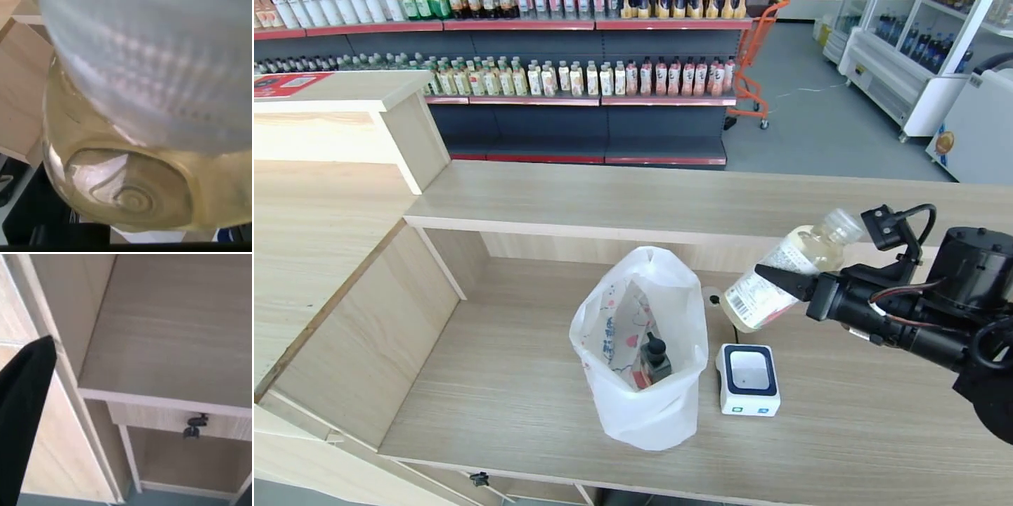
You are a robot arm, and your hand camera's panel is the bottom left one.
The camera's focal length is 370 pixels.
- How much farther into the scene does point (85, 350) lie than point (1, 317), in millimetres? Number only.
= 148
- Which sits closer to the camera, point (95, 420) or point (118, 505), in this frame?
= point (95, 420)
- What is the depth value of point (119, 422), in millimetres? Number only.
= 606
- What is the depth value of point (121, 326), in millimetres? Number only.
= 543
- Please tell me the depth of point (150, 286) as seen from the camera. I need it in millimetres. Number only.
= 583
